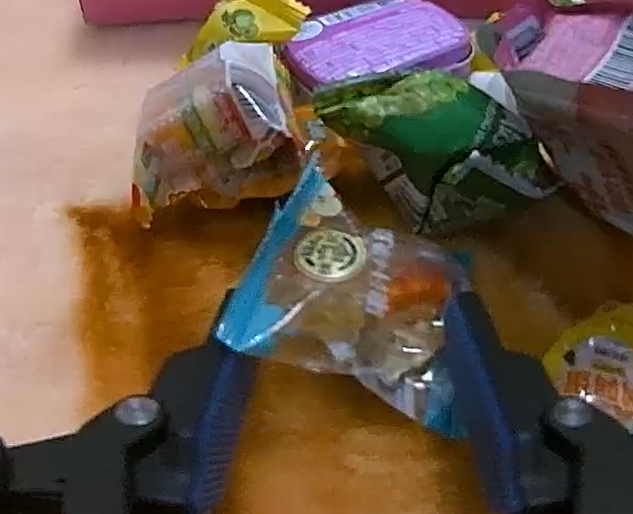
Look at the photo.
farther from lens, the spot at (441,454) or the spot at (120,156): The spot at (120,156).
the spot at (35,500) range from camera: 2.8 in.
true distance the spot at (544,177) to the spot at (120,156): 4.8 in.
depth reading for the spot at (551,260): 5.8 in.
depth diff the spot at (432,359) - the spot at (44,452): 1.3 in.
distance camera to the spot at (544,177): 5.5 in.
